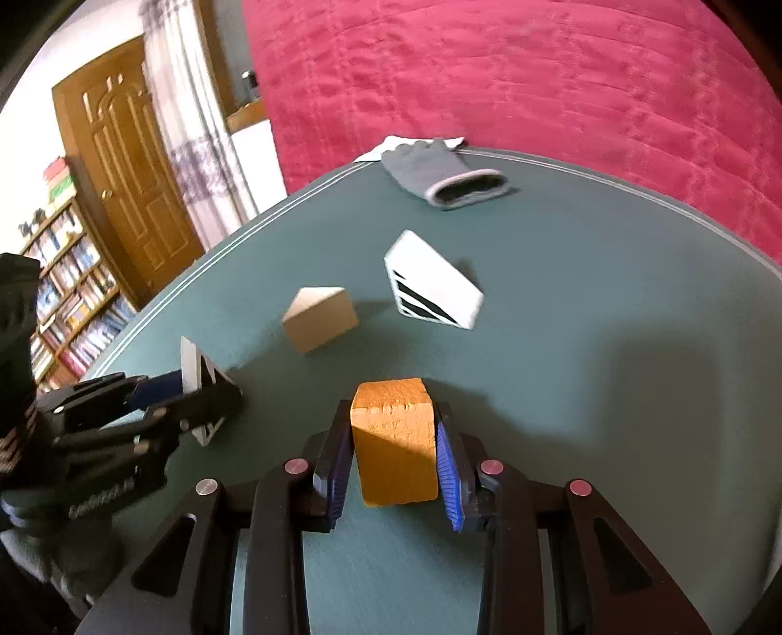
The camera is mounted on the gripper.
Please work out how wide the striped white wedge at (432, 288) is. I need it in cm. 3.9 cm
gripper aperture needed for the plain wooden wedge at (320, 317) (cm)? 4.0 cm
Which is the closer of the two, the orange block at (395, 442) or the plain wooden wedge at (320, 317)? The orange block
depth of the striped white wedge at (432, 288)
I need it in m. 0.157 m
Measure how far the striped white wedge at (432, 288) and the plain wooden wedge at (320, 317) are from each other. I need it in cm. 6.2 cm
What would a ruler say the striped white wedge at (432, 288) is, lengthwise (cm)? 6.2 cm
